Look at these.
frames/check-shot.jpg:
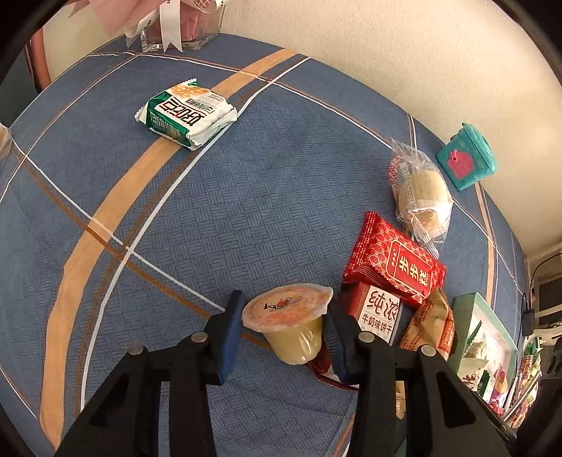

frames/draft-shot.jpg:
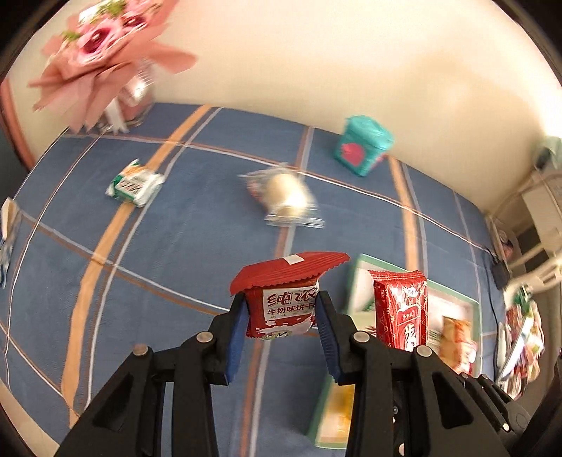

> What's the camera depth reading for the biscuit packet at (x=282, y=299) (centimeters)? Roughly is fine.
10
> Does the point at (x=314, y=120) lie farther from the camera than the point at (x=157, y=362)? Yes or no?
yes
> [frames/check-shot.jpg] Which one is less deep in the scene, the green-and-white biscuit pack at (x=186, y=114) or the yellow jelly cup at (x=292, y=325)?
yellow jelly cup
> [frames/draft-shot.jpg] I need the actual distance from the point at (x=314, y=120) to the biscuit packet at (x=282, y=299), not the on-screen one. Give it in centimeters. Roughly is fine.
45
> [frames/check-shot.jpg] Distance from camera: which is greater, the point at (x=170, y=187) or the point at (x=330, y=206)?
point at (x=330, y=206)
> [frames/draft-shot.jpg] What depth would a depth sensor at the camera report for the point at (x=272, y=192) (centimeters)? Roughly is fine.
25
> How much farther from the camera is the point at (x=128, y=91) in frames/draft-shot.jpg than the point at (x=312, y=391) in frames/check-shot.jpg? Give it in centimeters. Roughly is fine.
10
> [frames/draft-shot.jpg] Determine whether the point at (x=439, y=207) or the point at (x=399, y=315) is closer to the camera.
point at (x=399, y=315)
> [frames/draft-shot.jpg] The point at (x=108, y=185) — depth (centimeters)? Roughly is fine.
25
